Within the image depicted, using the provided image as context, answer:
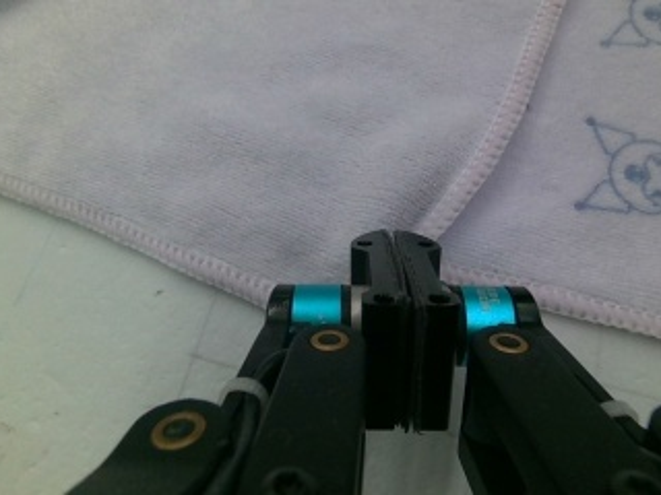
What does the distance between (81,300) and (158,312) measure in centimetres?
2.4

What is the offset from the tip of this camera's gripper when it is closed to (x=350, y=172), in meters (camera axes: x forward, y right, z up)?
(0.010, -0.009, 0.028)

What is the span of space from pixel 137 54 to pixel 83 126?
0.03 meters

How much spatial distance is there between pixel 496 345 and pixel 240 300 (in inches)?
2.74

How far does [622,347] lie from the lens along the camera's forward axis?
0.10 meters

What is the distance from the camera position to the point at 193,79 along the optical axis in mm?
146

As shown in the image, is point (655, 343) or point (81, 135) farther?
point (81, 135)

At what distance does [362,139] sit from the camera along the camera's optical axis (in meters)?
0.12

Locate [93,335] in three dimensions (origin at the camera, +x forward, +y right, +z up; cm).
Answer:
(12.2, -6.3, -2.4)

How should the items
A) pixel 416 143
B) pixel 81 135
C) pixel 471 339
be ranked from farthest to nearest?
pixel 81 135 → pixel 416 143 → pixel 471 339

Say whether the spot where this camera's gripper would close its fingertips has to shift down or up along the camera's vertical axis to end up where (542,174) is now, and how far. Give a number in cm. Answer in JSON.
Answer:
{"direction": "up", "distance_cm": 2.7}

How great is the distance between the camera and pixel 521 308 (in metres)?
0.08

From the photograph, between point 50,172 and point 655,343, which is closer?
point 655,343

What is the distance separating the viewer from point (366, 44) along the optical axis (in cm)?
13.6

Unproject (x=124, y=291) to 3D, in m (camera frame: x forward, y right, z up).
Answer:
(0.125, -0.056, -0.012)

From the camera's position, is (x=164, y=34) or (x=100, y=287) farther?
(x=164, y=34)

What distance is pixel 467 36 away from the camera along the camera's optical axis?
0.429ft

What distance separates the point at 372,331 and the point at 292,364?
0.057 ft

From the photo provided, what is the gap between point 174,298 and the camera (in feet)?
0.40

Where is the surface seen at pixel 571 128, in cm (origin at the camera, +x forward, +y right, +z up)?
(11.8, 6.5, 3.2)

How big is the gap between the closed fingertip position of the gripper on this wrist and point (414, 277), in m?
0.03

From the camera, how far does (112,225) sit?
0.435 feet

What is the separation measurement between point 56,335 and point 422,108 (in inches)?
4.67

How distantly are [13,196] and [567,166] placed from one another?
163mm

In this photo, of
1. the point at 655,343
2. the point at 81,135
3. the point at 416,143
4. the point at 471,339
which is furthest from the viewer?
the point at 81,135

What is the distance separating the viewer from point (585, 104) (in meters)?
0.12

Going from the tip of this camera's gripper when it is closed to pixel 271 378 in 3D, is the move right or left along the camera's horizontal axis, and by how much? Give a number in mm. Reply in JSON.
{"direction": "left", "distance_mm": 24}
